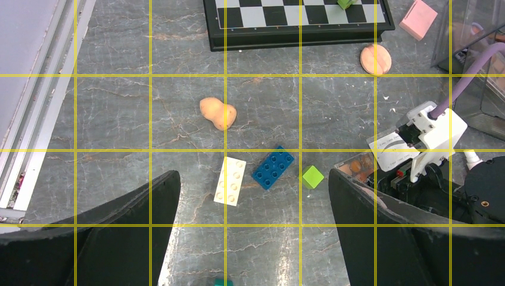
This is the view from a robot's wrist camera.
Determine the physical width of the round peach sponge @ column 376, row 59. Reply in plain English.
The span of the round peach sponge @ column 376, row 59 from edge to edge is 5.9 cm.

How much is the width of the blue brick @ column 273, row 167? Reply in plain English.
The width across the blue brick @ column 273, row 167 works out to 3.3 cm.

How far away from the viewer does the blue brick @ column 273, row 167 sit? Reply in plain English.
The photo places the blue brick @ column 273, row 167 at a depth of 38.1 cm.

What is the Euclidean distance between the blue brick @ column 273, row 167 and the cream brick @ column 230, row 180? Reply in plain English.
Measured point to point, the blue brick @ column 273, row 167 and the cream brick @ column 230, row 180 are 6.8 cm apart.

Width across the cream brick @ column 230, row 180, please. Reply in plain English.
The true width of the cream brick @ column 230, row 180 is 3.1 cm.

